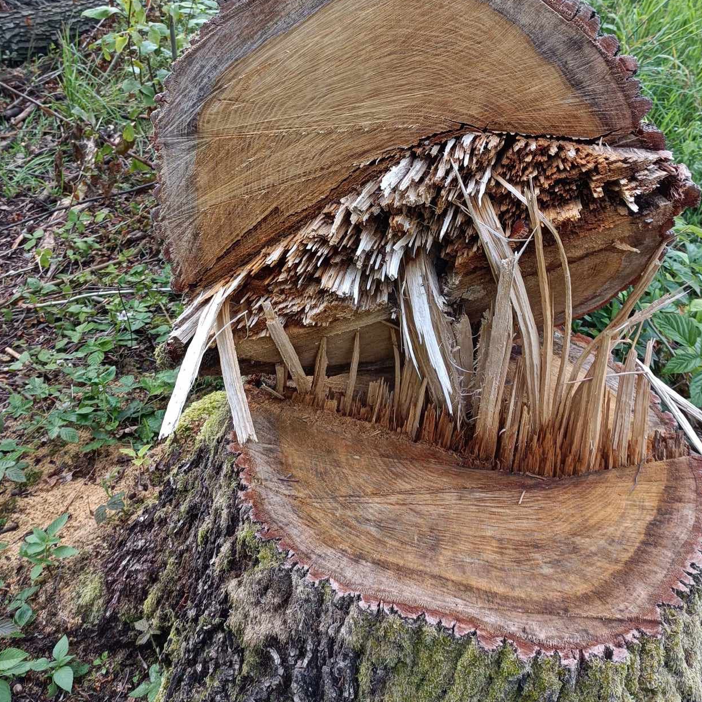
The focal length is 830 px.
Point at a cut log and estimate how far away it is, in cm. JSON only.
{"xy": [380, 83], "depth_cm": 96.6}
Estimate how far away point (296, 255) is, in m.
0.970
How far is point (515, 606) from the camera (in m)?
0.828
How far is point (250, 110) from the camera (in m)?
0.949
